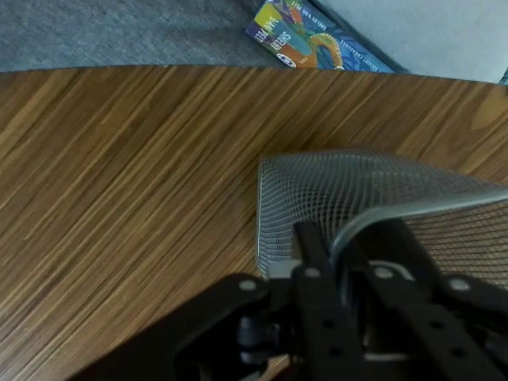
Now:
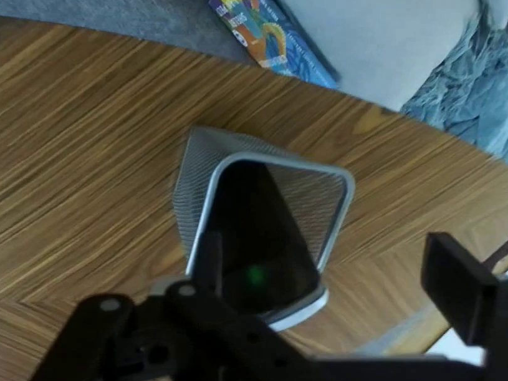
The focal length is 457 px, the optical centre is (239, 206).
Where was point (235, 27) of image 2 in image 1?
[279, 50]
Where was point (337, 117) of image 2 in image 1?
[448, 112]
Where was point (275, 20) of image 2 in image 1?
[323, 29]
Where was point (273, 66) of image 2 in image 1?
hidden
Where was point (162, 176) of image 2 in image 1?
[229, 237]
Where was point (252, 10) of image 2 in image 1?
[295, 25]
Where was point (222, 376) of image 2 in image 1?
on the gripper
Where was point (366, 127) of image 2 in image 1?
[488, 118]
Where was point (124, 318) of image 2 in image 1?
on the gripper
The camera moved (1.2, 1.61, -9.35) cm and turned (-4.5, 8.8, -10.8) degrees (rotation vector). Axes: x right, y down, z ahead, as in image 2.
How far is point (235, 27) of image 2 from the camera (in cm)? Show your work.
Same point in image 1: (279, 50)
Lens distortion: small
Corrected for the turn = (279, 50) rotated by (4.5, -8.8, 10.8) degrees = (242, 14)
Disparity in y = 14 - 27 = -13 px
Pixels from centre = 14 - 206 = -192 px
Depth = (focal length · move down - pixels from centre · move ahead) / disparity = (457 · 1.61 - (-192) · (-9.35)) / (-13) = (735.77 - 1795.2) / (-13) = -1059.43 / (-13) = 81.5 cm
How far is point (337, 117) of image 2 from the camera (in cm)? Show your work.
Same point in image 1: (448, 112)
Lens distortion: small
Corrected for the turn = (448, 112) rotated by (4.5, -8.8, 10.8) degrees = (387, 114)
Disparity in x = 387 - 337 = 50 px
Pixels from centre = 387 - 239 = 148 px
Depth = (focal length · move right - pixels from centre · move ahead) / disparity = (457 · 1.2 - 148 · (-9.35)) / 50 = (548.4 - (-1383.8)) / 50 = 1932.2 / 50 = 38.6 cm
